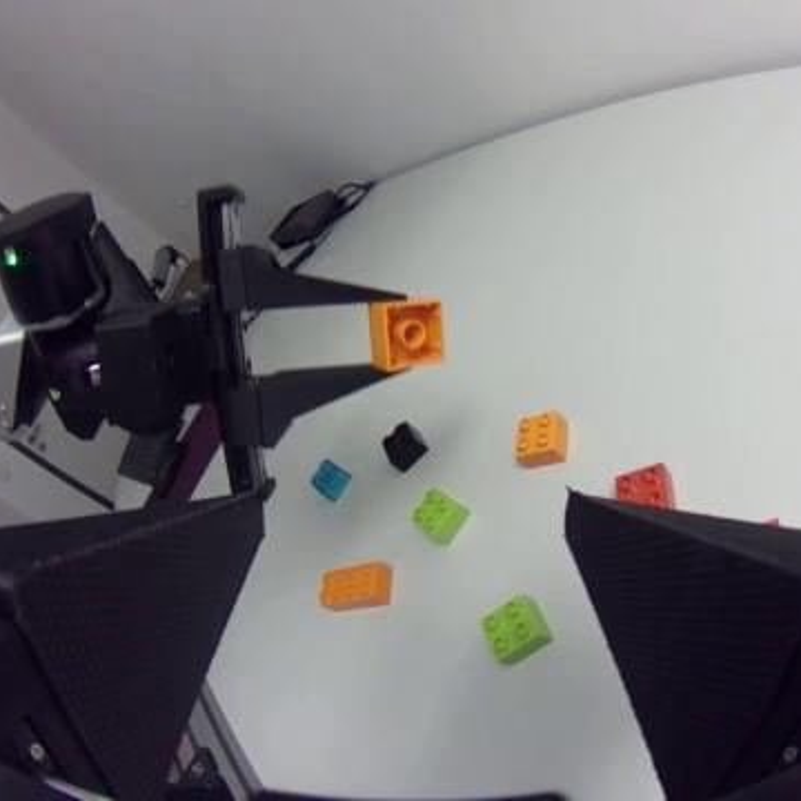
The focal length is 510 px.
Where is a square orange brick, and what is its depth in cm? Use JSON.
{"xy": [408, 330], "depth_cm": 24.9}
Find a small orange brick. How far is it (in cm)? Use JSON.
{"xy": [354, 586], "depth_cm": 37.1}
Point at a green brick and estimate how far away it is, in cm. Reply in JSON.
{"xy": [517, 630], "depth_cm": 26.1}
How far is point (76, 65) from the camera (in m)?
1.133
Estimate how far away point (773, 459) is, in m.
0.231
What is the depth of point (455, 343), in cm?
50.9
